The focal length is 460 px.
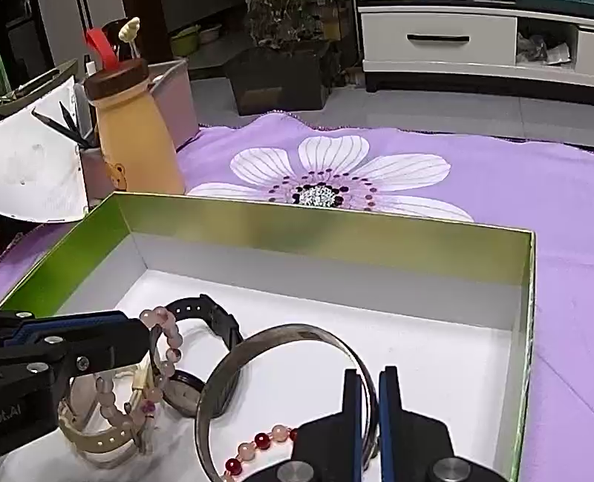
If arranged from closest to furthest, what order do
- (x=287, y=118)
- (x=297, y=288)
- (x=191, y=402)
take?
(x=191, y=402) < (x=297, y=288) < (x=287, y=118)

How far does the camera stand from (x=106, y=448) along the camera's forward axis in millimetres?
210

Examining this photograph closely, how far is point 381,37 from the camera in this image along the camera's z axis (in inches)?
64.01

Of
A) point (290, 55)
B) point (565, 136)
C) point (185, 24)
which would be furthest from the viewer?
point (185, 24)

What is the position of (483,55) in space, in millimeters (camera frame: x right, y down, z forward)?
(677, -717, 1523)

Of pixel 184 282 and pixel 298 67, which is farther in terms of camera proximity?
pixel 298 67

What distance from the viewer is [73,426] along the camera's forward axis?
0.715 ft

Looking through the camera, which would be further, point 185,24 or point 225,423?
point 185,24

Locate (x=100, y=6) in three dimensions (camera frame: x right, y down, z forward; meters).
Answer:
(-1.229, -1.396, 2.308)

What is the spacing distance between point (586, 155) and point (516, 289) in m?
0.265

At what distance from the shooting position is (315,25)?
69.79 inches

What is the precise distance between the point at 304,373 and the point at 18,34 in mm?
4231

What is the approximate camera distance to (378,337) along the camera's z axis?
25.5cm

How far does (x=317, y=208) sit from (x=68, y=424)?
0.589 ft

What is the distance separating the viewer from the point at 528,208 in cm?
33.1

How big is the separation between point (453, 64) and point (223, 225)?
1.607 metres

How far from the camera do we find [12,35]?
3.065 meters

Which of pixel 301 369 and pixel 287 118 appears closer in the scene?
pixel 301 369

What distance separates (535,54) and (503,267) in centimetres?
166.9

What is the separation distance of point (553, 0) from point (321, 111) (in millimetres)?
1091

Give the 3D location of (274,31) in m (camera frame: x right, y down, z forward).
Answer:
(-0.122, -0.887, 1.802)

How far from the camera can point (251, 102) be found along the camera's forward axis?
1809 millimetres

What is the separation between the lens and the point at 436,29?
152.5cm
